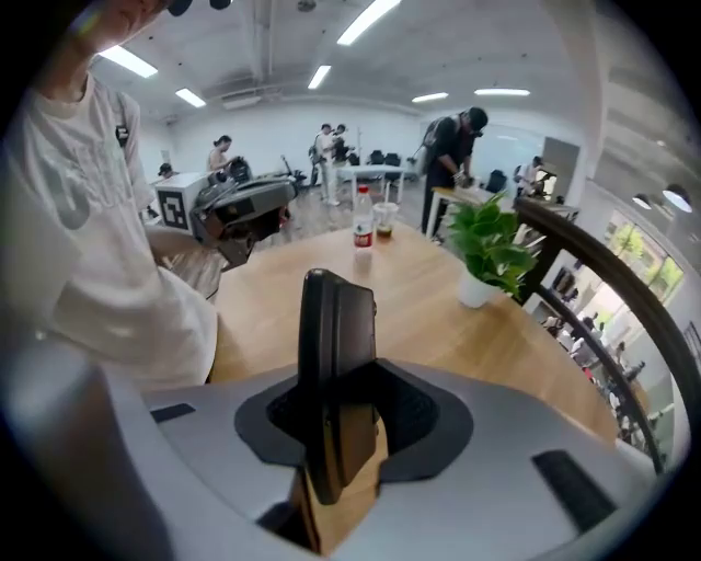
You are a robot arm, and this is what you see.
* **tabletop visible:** Yes.
